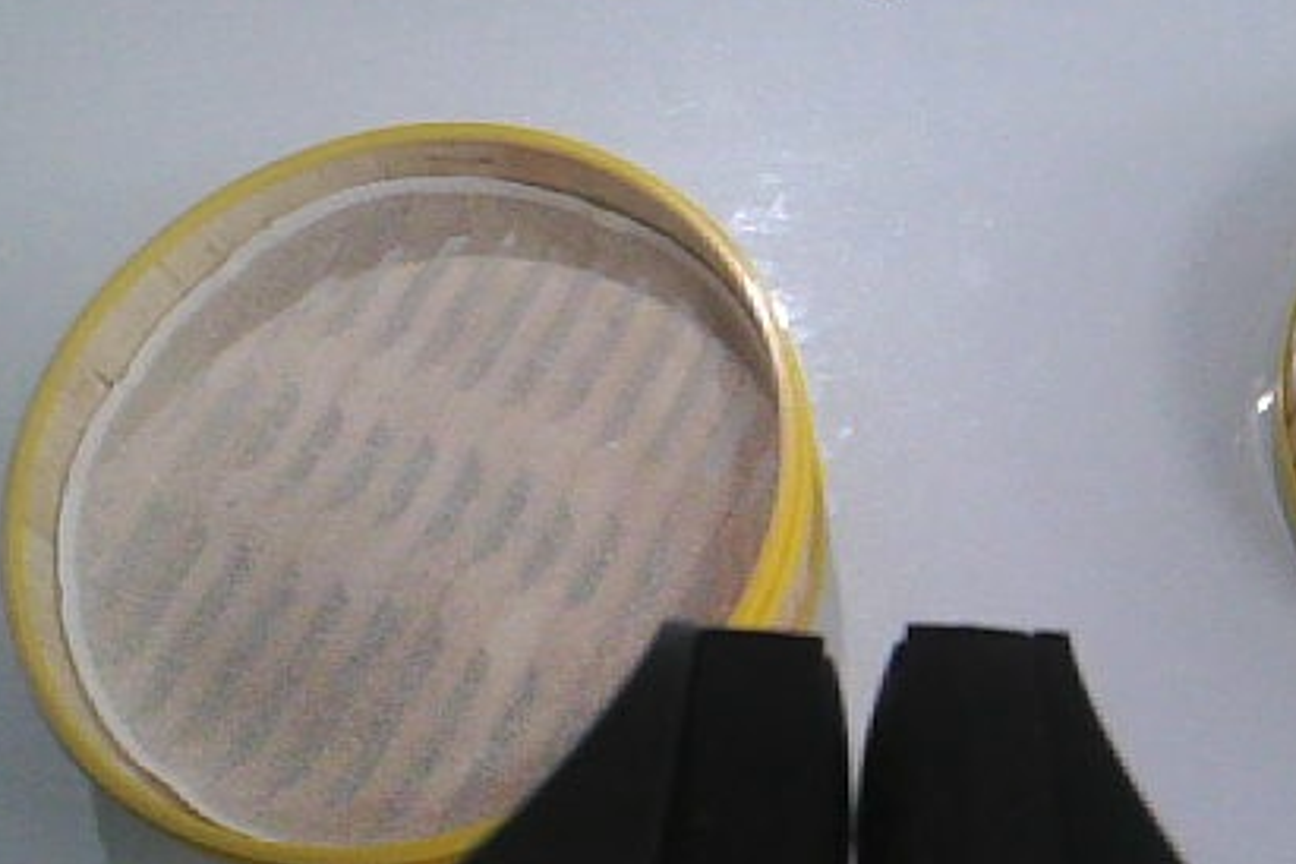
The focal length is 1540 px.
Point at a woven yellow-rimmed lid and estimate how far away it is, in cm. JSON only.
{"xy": [433, 414], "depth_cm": 47.3}
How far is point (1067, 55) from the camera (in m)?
0.55
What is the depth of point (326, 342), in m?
0.48
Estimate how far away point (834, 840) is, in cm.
8.9
